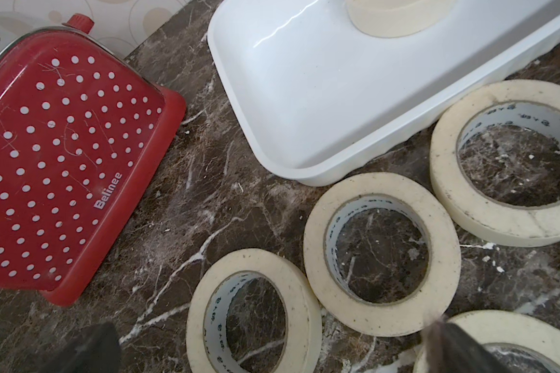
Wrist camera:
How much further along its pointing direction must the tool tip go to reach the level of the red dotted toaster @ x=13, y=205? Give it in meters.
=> Roughly 0.187 meters
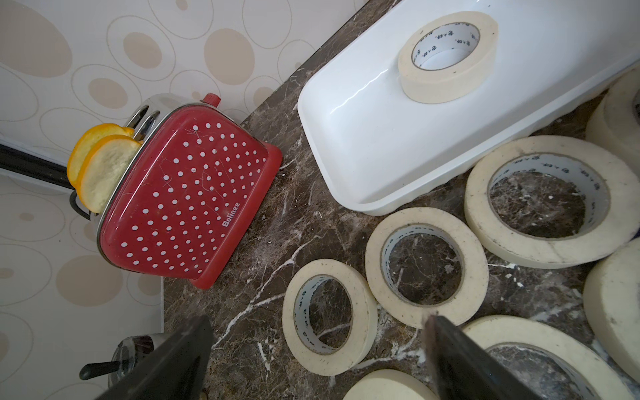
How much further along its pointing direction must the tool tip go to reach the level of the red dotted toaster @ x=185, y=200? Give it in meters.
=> Roughly 0.221 meters
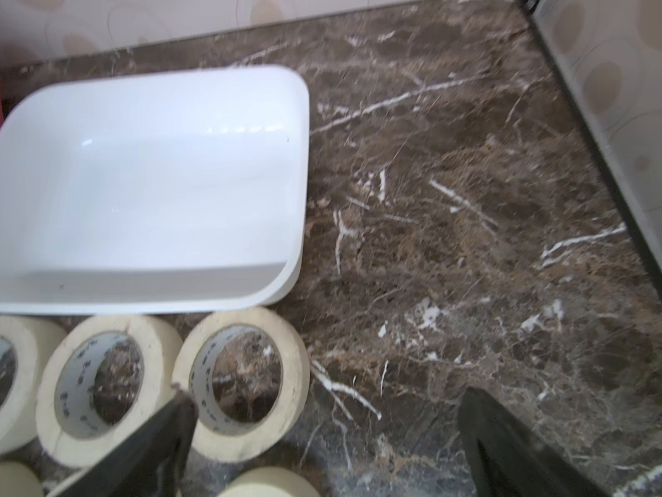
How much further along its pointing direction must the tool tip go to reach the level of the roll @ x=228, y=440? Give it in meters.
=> Roughly 0.067 meters
